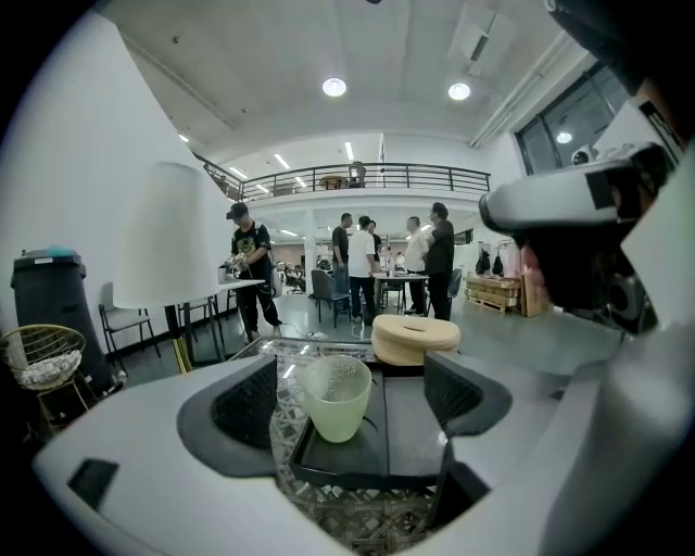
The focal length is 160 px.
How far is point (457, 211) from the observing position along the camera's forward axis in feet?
12.532

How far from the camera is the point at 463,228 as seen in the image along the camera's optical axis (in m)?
5.449

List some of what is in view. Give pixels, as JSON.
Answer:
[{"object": "cup", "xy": [338, 397]}, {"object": "tray", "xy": [418, 434]}]

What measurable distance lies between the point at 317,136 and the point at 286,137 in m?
1.039

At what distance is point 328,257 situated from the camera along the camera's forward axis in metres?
4.489

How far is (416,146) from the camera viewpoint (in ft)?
12.861

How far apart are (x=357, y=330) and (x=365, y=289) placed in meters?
0.589

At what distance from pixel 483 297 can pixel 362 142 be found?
245.99 inches

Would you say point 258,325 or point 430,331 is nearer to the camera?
point 430,331

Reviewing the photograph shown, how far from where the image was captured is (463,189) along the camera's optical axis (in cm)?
377.4

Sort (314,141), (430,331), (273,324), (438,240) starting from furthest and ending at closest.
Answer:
(314,141) → (273,324) → (438,240) → (430,331)

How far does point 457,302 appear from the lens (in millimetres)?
3481

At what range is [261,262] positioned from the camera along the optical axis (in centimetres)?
170.2

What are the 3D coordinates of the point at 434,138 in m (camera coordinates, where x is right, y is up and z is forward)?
(2.585, 4.284, 3.806)

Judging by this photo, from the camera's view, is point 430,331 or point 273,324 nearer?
point 430,331

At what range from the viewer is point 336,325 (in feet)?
7.671

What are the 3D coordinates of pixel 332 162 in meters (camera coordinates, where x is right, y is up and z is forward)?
(-0.777, 4.967, 6.193)

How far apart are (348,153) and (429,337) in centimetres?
732.2
